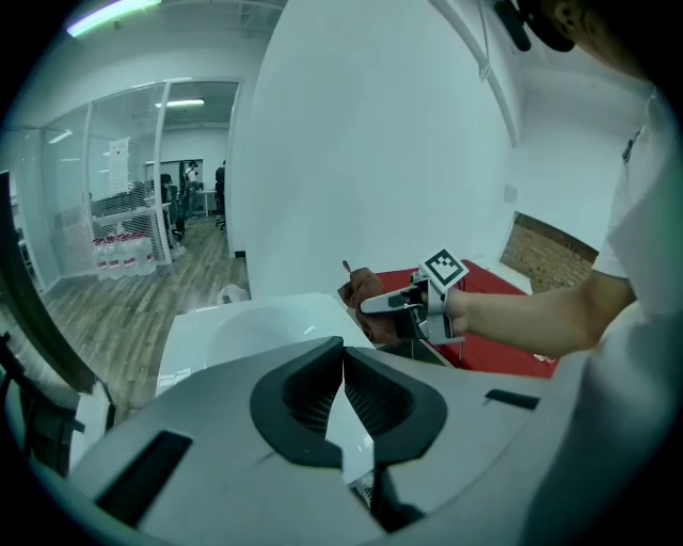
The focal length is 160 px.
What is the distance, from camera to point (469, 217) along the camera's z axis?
0.920 m

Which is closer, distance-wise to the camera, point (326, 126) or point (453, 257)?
point (453, 257)

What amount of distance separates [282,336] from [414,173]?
0.655 meters

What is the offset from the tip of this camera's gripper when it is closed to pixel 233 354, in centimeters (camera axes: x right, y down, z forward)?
(-13.5, 4.7, 4.5)

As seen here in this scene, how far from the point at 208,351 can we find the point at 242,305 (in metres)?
0.092

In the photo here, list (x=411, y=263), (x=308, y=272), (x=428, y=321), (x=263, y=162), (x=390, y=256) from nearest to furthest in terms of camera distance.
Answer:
(x=428, y=321) < (x=263, y=162) < (x=308, y=272) < (x=390, y=256) < (x=411, y=263)

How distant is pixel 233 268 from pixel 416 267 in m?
2.076

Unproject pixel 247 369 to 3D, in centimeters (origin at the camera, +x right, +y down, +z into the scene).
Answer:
(-4.4, 4.6, 6.1)

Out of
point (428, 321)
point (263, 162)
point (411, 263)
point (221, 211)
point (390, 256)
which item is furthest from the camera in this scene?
point (221, 211)

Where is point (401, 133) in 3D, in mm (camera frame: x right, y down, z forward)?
(198, -447, 417)

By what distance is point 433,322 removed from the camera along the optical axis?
237 millimetres

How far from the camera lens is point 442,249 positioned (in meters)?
0.260

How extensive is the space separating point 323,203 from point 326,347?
1.310 ft

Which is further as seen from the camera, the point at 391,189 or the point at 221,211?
the point at 221,211

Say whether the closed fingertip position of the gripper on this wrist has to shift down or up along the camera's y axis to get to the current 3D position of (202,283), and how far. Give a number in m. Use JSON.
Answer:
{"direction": "down", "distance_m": 0.098}

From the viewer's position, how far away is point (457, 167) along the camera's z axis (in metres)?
0.633

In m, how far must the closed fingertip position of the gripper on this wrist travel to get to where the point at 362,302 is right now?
0.183

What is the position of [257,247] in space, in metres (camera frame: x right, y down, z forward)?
(-0.213, -0.055, 0.380)

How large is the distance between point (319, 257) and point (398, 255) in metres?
0.376

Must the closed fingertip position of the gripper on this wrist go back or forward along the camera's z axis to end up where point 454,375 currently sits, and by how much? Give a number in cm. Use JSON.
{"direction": "back", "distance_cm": 5.3}

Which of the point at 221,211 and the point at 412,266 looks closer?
the point at 412,266

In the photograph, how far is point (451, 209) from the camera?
0.757m

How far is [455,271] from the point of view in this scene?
23.7cm

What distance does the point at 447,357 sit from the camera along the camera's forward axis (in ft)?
1.161

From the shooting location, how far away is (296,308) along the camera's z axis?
0.251 m

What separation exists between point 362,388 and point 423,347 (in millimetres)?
417

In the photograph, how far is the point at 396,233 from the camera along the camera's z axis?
615 millimetres
